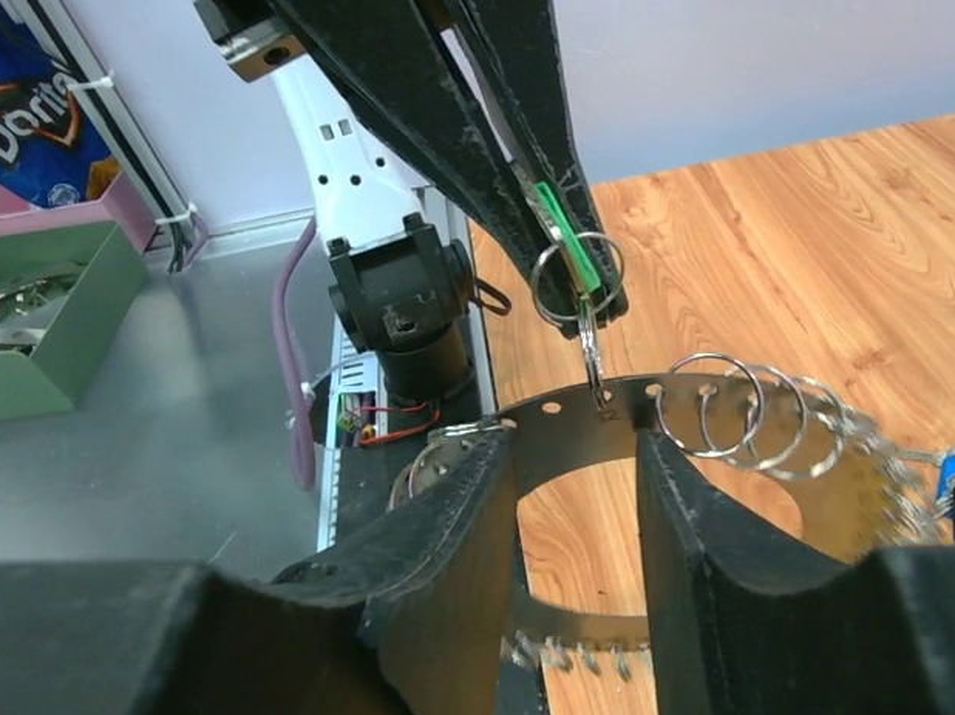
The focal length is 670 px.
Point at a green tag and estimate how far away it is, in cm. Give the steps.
Location: (578, 258)
Endpoints: (538, 183), (592, 292)
Size in the image = sqrt((592 - 538)^2 + (292 - 183)^2) = 122 px
Physical size ≈ 2.3 cm
Distance from the camera = focal length * physical size / size in the image = 670 * 2.3 / 122 = 12.6 cm
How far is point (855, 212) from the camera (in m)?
0.635
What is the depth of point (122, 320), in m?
0.621
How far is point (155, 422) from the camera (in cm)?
52.8
